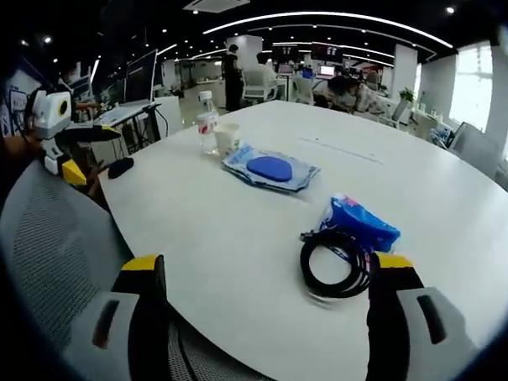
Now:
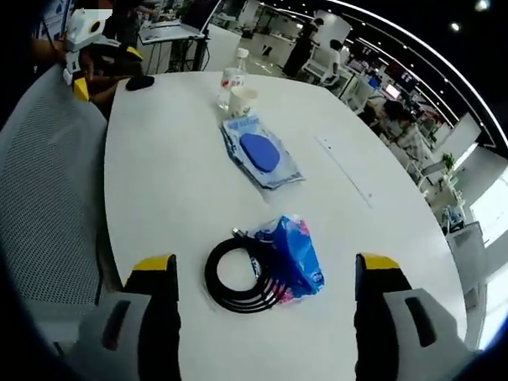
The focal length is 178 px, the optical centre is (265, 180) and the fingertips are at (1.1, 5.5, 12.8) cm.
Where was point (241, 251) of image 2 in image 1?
[319, 249]
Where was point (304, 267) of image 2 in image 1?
[375, 224]
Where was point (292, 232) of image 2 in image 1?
[345, 206]
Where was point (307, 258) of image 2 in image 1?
[370, 220]
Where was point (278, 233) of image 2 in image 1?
[337, 214]
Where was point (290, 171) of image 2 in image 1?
[305, 169]
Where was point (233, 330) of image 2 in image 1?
[355, 316]
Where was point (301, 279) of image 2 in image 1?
[379, 234]
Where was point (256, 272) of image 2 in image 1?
[343, 256]
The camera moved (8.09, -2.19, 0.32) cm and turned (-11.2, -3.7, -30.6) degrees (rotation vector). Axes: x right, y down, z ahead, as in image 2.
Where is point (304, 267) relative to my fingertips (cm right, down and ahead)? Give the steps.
Match in image 1: (375, 224)
Lens distortion: too large to triangulate
Estimated depth ≈ 23.6 cm
Right of the camera ≈ 5.8 cm
Down from the camera ≈ 12.9 cm
From the fingertips = (right, down, depth) - fingertips = (5.8, 12.9, 23.6) - (1.1, 5.5, 12.8) = (4.7, 7.4, 10.8) cm
Between the fingers? no
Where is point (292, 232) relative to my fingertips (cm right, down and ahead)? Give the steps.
Match in image 1: (345, 206)
Lens distortion: too large to triangulate
Estimated depth ≈ 26.7 cm
Right of the camera ≈ 4.2 cm
Down from the camera ≈ 8.1 cm
From the fingertips = (right, down, depth) - fingertips = (4.2, 8.1, 26.7) - (1.1, 5.5, 12.8) = (3.1, 2.6, 13.9) cm
Between the fingers? no
